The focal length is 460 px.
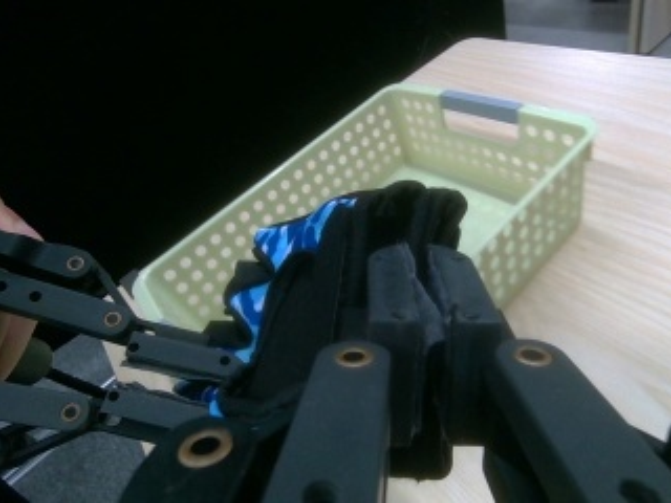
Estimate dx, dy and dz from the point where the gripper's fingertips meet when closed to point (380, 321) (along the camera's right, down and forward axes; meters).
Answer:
(-0.011, 0.004, -0.041)

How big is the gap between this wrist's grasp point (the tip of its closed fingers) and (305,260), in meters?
0.030

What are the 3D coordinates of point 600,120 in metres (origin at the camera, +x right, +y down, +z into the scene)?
(0.251, -0.124, 0.411)

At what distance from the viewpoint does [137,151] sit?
0.827 metres

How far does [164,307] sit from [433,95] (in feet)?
0.911

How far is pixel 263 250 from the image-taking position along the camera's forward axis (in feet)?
0.594

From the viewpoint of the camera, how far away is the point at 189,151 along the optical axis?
2.905 ft

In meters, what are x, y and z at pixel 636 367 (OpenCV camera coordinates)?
(0.176, 0.068, 0.252)

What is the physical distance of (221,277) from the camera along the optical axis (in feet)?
1.307

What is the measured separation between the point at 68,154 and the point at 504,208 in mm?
699

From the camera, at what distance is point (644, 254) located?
29.8 centimetres

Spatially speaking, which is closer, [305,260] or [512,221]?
[305,260]

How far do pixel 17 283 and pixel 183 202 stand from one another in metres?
0.802

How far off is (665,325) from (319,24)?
90.8 centimetres

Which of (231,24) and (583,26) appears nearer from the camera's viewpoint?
(231,24)

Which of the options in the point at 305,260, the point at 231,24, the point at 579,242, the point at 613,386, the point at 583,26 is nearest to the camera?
the point at 305,260

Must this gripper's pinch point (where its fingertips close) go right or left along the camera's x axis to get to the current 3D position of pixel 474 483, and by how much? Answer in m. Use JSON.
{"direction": "right", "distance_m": 0.059}

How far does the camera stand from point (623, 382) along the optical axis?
25.0cm

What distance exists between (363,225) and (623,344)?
0.250 metres

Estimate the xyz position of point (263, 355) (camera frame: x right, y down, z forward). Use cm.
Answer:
(-1.9, 2.7, 12.1)

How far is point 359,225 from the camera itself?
9.1cm

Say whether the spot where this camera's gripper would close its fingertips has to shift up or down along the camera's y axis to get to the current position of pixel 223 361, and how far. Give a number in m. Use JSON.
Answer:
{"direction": "down", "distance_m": 0.030}

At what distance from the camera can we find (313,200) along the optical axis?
42.4cm

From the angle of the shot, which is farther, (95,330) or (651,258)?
(651,258)

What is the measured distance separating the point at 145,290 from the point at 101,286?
0.197 meters

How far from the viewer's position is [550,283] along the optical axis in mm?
312

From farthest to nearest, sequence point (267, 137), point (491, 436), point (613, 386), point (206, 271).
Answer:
1. point (267, 137)
2. point (206, 271)
3. point (613, 386)
4. point (491, 436)
